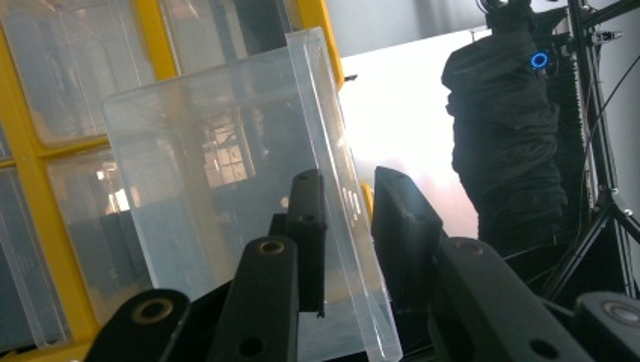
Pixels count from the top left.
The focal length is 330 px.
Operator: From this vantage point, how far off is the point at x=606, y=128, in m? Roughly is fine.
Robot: 1.21 m
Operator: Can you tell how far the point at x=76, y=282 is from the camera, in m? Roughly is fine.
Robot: 0.21 m
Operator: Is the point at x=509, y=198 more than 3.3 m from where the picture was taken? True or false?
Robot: False
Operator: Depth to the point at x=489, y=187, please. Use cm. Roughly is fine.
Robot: 151 cm
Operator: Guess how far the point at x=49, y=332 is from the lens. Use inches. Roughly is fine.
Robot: 8 in
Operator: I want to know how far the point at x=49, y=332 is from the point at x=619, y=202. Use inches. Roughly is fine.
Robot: 63 in
